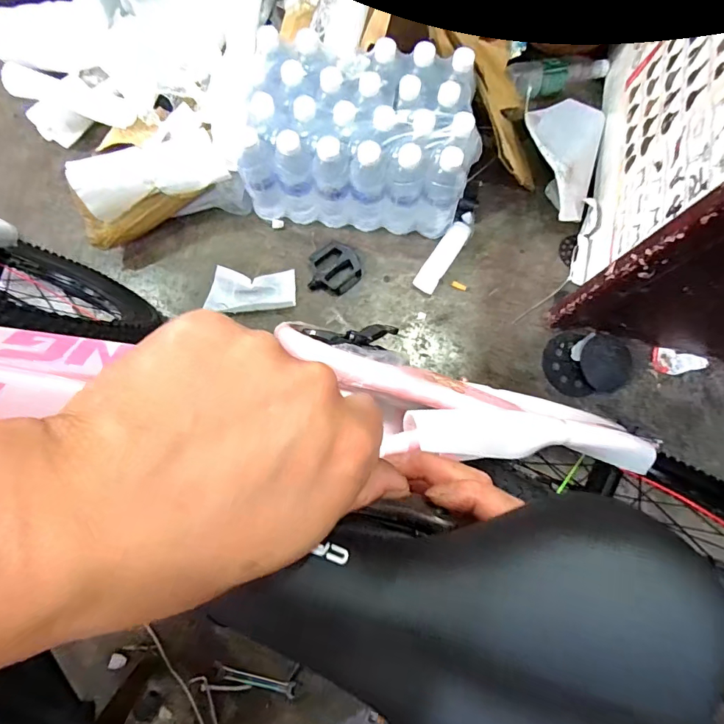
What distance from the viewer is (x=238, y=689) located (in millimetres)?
706

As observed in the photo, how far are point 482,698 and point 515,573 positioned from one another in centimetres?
4.7

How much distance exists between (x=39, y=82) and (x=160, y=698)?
109.2 cm

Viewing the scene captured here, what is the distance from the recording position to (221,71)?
0.807 m

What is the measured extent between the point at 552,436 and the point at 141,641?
69.5cm

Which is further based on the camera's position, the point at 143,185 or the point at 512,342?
the point at 512,342

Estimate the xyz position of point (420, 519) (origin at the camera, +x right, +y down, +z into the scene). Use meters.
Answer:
(0.029, 0.079, 0.227)

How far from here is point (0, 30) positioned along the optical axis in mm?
888

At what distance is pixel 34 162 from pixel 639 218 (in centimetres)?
112.0

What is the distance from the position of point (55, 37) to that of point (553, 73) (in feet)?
3.186

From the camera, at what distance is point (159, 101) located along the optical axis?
0.864 m

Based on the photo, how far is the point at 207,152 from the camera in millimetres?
781

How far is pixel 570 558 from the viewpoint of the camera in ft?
0.583

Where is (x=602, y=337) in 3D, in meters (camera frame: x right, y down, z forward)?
(0.448, -0.046, 0.839)

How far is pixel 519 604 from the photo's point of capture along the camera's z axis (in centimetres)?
17.8

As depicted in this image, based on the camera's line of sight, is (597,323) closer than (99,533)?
No

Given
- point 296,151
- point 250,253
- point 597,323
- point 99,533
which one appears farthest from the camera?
point 250,253

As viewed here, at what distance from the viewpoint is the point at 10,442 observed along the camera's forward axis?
117 millimetres

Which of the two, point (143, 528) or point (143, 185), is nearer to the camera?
point (143, 528)

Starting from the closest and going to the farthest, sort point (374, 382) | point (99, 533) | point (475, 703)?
point (99, 533)
point (475, 703)
point (374, 382)

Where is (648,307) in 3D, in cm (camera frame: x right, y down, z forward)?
(45.0, -8.6, 70.9)

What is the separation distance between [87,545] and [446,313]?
786 mm

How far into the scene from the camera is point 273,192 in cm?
78.1
